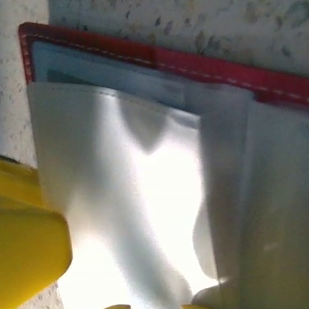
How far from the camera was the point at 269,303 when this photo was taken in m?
0.07

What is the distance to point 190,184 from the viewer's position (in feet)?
0.25

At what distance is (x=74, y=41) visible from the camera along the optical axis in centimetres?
10.1

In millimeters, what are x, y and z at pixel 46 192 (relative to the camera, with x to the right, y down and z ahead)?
(-33, 12, 113)

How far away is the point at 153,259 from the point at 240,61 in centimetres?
5.3

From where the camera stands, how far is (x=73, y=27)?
106mm

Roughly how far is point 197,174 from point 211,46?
25 mm

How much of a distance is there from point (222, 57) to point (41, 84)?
0.06 metres

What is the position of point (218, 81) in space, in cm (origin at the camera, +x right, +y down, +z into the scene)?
(1.2, -1.3, 6.9)

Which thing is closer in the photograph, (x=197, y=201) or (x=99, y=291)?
(x=197, y=201)

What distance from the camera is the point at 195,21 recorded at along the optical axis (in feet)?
0.24

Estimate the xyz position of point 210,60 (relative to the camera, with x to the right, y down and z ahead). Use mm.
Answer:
(10, -17, 71)

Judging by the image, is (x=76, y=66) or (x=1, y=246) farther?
(x=76, y=66)

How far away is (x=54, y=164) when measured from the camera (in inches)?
4.43

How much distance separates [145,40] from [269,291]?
2.34 inches

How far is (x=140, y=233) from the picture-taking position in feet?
0.31

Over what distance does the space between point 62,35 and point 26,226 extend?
0.179ft

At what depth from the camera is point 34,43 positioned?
0.371 ft

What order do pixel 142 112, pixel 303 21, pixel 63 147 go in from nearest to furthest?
pixel 303 21 < pixel 142 112 < pixel 63 147

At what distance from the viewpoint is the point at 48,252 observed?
0.279ft

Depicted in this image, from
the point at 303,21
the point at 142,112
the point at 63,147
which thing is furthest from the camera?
the point at 63,147

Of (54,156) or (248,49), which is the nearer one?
(248,49)
